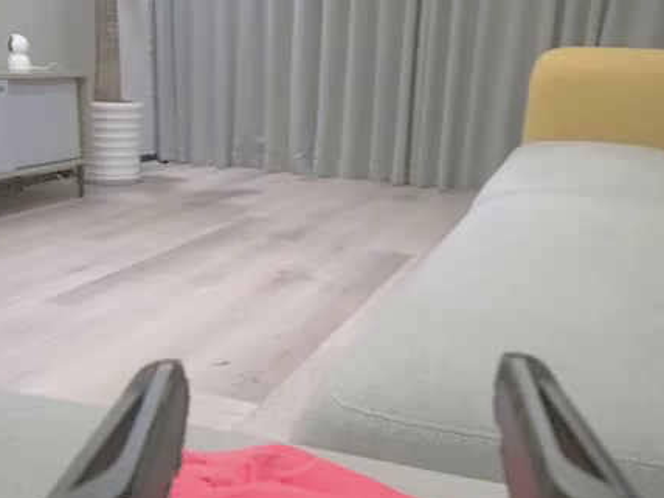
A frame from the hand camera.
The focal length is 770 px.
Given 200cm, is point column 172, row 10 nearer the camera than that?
nope
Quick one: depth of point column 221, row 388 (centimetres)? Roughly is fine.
142cm
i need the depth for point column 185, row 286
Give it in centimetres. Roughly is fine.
204cm
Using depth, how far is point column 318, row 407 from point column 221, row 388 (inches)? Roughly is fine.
32in
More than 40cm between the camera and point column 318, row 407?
yep
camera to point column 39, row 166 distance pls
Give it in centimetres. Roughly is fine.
290cm
